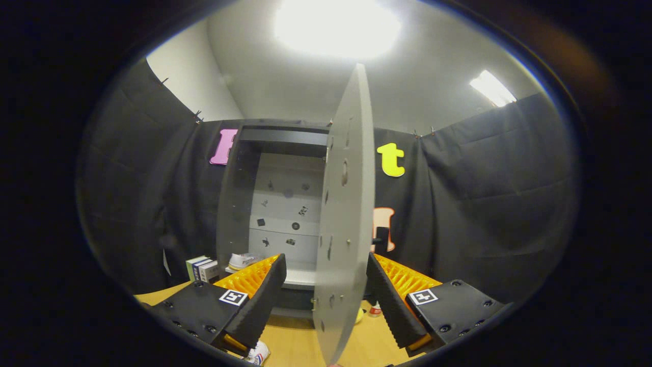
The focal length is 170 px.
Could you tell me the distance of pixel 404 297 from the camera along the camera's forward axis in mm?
67

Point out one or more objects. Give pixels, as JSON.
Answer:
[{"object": "white shoe", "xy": [243, 260]}, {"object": "grey shoe cabinet", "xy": [235, 204]}, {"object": "wooden table", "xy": [300, 341]}, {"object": "small red-and-white bottle", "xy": [375, 309]}]

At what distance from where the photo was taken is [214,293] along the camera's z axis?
54mm

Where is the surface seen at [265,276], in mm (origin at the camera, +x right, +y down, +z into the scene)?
(-46, 69, 96)

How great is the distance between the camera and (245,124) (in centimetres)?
31.2

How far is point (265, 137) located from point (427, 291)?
0.358 meters

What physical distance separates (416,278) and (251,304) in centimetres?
10.2

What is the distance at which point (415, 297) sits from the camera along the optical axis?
0.059 m

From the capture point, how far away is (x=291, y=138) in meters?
0.310

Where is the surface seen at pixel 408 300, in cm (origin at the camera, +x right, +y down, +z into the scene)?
(4.0, 6.5, 6.0)

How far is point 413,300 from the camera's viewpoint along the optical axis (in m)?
0.057

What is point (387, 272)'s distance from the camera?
0.325 ft

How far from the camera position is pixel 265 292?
0.080 m
